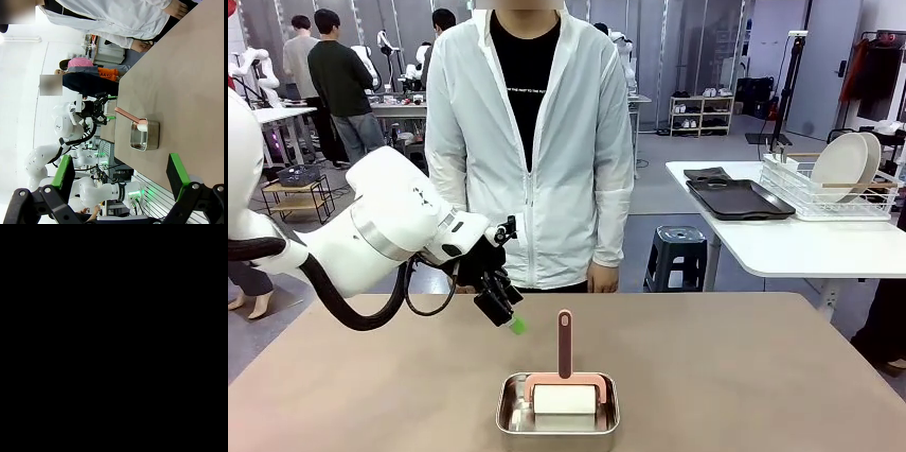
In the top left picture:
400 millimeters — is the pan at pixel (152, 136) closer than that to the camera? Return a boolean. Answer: false
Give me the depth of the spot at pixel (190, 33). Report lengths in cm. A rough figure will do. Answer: The camera is 47 centimeters from the spot at pixel (190, 33).
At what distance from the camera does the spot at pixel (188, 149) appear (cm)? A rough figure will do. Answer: Roughly 44 centimeters.
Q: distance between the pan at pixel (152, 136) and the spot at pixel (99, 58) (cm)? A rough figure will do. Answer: They're about 449 centimeters apart.
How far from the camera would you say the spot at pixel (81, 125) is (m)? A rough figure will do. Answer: The spot at pixel (81, 125) sits about 0.80 meters away.
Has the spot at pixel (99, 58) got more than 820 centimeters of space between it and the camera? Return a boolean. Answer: false
